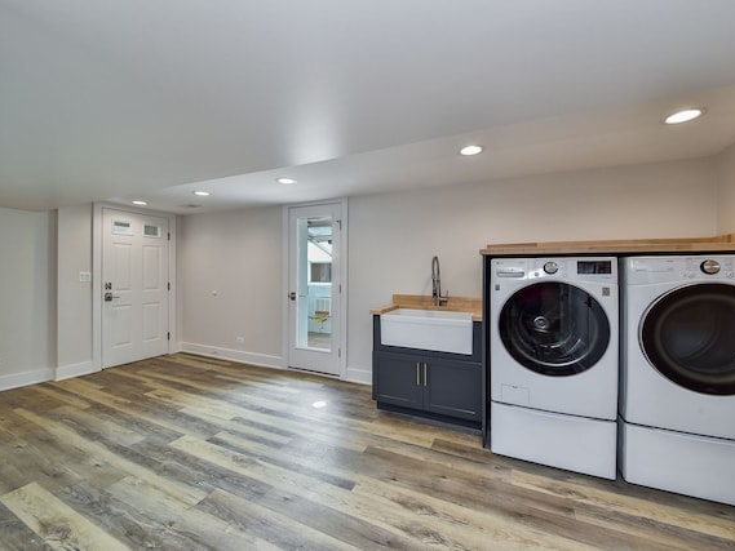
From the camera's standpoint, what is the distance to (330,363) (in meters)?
3.82

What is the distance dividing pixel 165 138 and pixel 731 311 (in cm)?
314

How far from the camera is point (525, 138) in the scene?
2.01 m

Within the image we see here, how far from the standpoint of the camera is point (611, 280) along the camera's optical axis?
1879mm

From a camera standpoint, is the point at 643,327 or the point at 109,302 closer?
the point at 643,327

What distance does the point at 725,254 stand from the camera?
165cm

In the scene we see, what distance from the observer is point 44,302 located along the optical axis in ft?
12.2

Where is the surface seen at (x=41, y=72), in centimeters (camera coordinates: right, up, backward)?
(-112, 70, -108)

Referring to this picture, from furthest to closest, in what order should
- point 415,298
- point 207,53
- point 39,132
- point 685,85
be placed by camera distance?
point 415,298, point 39,132, point 685,85, point 207,53

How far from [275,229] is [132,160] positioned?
2.22 metres

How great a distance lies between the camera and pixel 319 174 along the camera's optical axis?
9.02 feet

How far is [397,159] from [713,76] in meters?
1.64

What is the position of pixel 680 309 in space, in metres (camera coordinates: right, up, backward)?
(1.77, -0.19, -1.75)

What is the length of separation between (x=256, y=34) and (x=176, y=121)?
789mm

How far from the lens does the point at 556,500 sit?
174 cm

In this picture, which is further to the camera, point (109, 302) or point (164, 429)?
point (109, 302)

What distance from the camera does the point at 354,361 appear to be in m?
3.66

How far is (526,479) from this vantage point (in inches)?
75.8

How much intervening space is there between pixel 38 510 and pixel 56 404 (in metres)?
1.77

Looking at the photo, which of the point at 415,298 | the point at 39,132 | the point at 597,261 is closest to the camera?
the point at 39,132

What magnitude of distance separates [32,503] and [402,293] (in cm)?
297

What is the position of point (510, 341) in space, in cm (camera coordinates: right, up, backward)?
(98, -45, -212)
